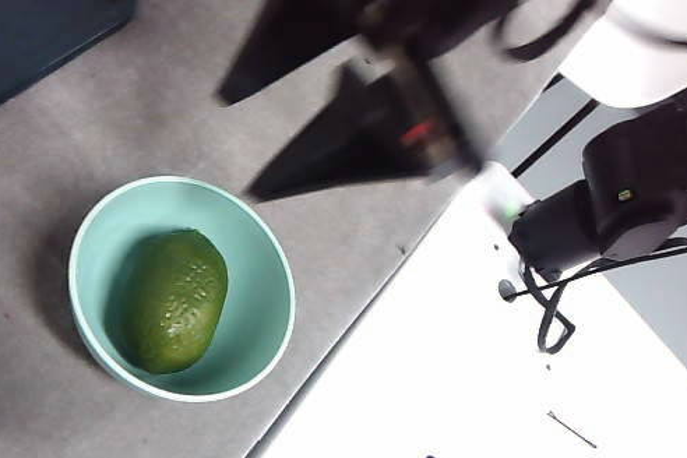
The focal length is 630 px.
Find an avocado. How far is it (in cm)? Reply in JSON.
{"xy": [175, 298], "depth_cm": 32.1}
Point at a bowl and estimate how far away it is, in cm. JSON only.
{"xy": [275, 289], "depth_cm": 35.5}
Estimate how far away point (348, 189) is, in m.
0.465
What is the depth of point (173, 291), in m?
0.322
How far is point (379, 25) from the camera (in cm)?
25.1
